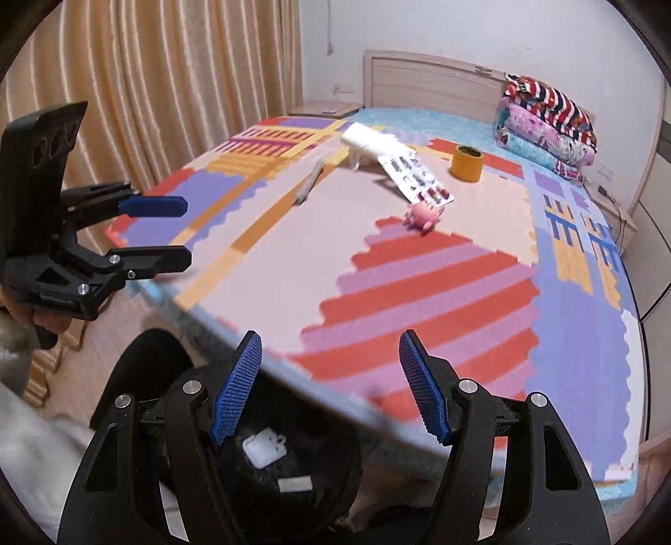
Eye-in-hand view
Of the two, the grey utility knife seen at (308,185) and the pink toy seen at (424,214), which one is farther back?
Answer: The grey utility knife
Ranking the small white strip seen at (295,485) and point (310,88) by distance from the camera, which comes out farther?
Answer: Point (310,88)
How much distance separates the camera from the white paper roll seen at (369,140)? A rough figure will do.
Answer: 0.31 meters
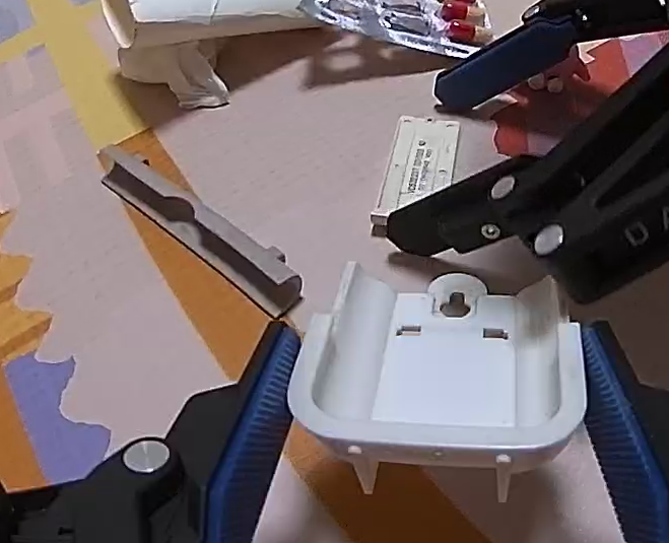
Of the two, point (375,76) and the white plastic housing seen at (437,380), which one is farther back?
Answer: Point (375,76)
Ranking point (445,443) and point (442,115) by distance from the camera, which comes out farther?
Answer: Point (442,115)
How much distance separates the camera from point (375,320)? A rough figure will do.
Answer: 0.15 meters
